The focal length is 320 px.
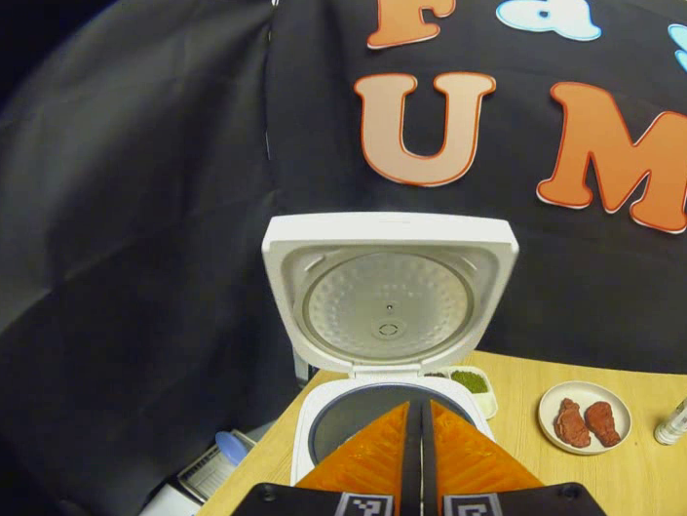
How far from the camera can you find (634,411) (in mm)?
345

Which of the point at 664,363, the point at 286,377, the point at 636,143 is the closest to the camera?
the point at 636,143

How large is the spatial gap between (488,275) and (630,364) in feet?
2.26

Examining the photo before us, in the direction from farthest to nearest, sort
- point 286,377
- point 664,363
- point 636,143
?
point 286,377, point 664,363, point 636,143

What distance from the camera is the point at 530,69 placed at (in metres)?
0.45

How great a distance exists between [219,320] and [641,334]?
1132 millimetres

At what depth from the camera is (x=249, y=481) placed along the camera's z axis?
37.2 centimetres

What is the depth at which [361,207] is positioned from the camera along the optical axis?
2.631 ft

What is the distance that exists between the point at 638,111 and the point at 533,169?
0.30 metres

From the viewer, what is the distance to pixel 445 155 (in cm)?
62.4

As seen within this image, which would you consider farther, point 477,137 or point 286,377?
point 286,377

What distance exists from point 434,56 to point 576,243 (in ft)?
1.89

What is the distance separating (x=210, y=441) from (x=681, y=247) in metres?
1.50

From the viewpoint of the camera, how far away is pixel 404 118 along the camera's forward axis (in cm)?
64.4

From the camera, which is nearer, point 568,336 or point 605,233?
point 605,233

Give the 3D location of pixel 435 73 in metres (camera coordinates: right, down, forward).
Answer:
(0.171, -0.474, 0.564)

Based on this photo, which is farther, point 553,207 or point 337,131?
point 337,131

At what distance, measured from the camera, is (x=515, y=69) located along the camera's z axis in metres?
0.47

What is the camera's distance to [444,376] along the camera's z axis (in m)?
0.56

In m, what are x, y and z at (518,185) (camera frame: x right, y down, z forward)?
(0.353, -0.179, 0.556)

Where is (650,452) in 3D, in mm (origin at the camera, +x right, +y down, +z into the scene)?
(519, 400, 235)

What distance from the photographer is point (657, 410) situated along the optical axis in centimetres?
31.7

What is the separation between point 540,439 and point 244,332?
870 millimetres
